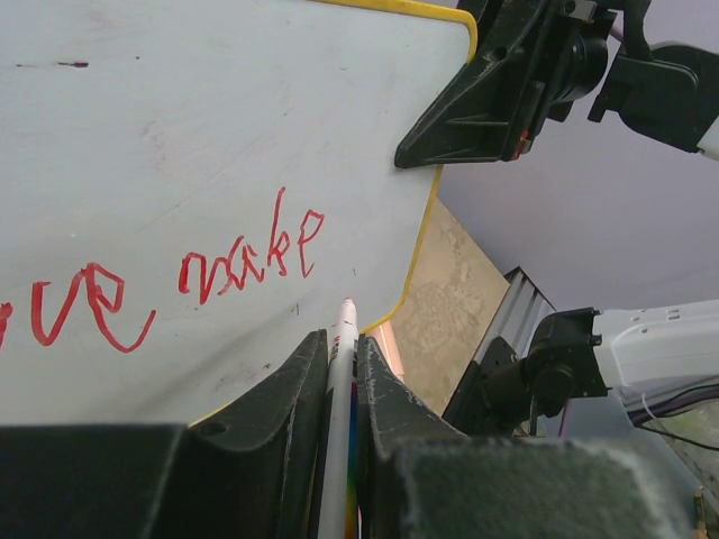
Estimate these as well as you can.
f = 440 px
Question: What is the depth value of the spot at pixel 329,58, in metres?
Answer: approx. 0.183 metres

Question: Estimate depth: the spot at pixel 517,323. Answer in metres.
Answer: approx. 0.659 metres

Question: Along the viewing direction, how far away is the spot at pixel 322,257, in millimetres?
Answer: approx. 247 millimetres

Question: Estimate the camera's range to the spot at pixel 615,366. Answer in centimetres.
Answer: approx. 39.8 centimetres

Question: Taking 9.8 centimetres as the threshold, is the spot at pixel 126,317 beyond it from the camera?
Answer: yep

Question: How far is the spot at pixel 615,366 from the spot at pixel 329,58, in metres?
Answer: approx. 0.369 metres

